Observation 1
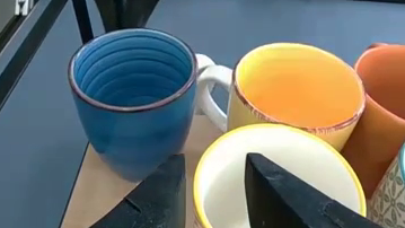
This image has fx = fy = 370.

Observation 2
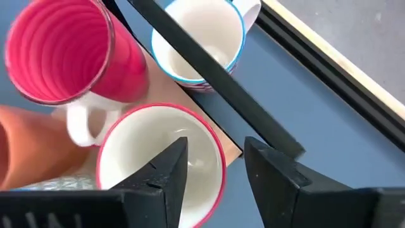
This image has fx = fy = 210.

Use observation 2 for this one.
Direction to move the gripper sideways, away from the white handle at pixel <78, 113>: right.
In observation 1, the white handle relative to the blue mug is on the right.
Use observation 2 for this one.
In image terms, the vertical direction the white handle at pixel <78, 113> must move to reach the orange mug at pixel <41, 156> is down.
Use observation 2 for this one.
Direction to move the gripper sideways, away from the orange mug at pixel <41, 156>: right.
